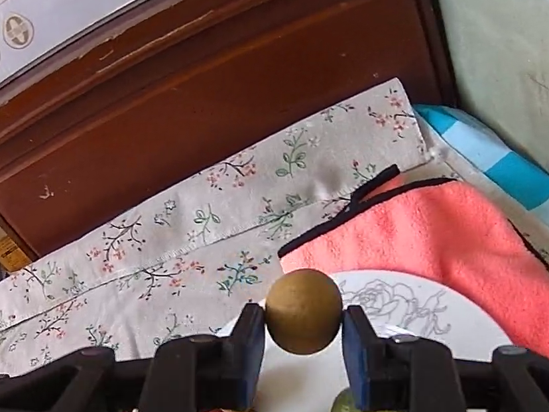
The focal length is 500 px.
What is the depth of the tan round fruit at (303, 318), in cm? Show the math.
True size: about 2.5 cm
Opposite edges: (303, 269), (303, 355)
Size in pixels = 355 - 269 = 86 px
Depth = focal length * true size / size in pixels = 500 * 2.5 / 86 = 14.5 cm
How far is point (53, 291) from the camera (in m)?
0.414
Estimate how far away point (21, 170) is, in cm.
39.8
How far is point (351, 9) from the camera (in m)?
0.382
